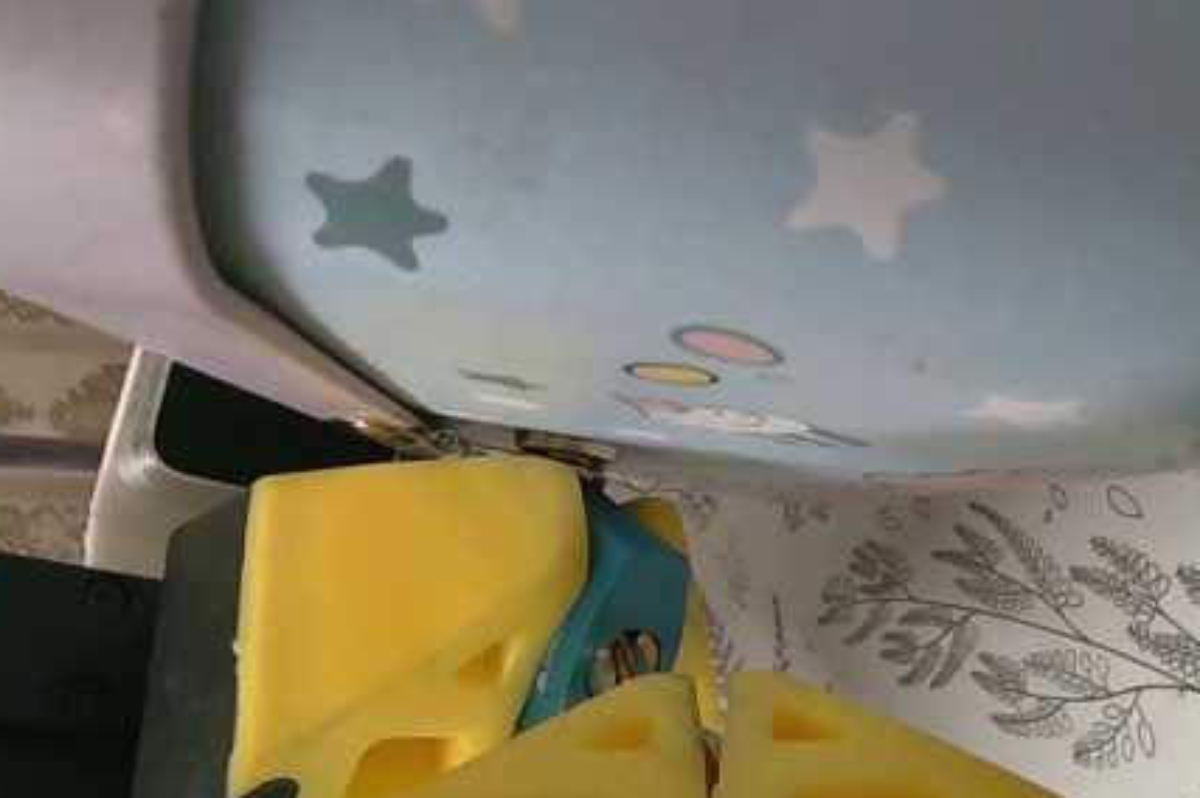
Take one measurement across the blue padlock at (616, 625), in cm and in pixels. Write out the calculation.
True span: about 1.1 cm
Edge pixels: (570, 612), (678, 643)
Apparent span = sqrt((678 - 570)^2 + (643 - 612)^2) = 112 px
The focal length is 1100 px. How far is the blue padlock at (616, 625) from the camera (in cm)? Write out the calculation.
Distance from the camera = focal length * true span / apparent span = 1100 * 1.1 / 112 = 10.8 cm
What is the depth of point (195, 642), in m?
0.12
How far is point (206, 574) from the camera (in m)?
0.12
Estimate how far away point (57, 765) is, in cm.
13.7
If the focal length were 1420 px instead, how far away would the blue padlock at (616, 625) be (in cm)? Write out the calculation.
Distance from the camera = focal length * true span / apparent span = 1420 * 1.1 / 112 = 13.9 cm
